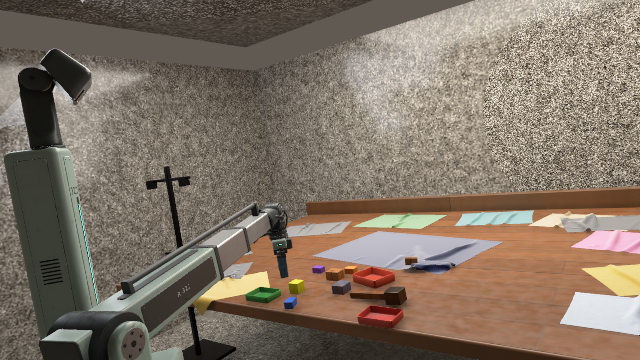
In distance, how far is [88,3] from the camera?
9.451 feet

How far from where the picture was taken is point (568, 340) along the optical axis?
101.7 cm

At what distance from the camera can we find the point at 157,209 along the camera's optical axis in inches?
132.50

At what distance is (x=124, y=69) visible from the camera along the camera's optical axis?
322.0 centimetres

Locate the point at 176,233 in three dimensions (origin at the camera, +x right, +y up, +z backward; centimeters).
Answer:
(-94.7, -35.3, -272.3)

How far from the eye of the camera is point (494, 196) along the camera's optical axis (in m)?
2.612

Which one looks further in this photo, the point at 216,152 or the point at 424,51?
the point at 216,152

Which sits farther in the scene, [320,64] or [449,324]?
[320,64]

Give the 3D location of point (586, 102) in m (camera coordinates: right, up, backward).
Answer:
(1.755, 0.510, -2.715)

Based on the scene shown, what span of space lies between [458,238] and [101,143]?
2562 mm

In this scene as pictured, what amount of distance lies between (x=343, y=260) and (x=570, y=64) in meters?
2.071

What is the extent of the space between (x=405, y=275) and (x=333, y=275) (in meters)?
0.292

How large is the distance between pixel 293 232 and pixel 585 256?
5.727 feet

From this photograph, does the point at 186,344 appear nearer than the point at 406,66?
Yes

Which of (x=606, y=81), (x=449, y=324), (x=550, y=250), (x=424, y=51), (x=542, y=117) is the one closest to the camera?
(x=449, y=324)

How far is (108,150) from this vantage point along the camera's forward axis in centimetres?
307.7

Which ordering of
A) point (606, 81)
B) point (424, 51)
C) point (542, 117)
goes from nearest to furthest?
point (606, 81)
point (542, 117)
point (424, 51)

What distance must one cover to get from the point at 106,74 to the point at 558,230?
3.147 meters

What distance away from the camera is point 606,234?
1.809 metres

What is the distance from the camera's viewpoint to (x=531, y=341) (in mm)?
1037

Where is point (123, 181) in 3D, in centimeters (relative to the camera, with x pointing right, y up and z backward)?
(-150.2, -1.1, -315.3)

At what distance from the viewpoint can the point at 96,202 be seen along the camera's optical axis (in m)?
2.981

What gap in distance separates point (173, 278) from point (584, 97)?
112.05 inches
